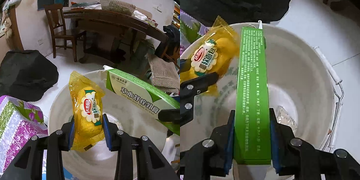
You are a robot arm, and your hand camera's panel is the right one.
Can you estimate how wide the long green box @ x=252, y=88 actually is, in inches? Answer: 1 inch.
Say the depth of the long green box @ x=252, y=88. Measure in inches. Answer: 5 inches.
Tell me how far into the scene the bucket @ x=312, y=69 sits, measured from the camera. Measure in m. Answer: 0.21 meters.
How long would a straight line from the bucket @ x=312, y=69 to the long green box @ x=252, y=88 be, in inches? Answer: 5 inches.
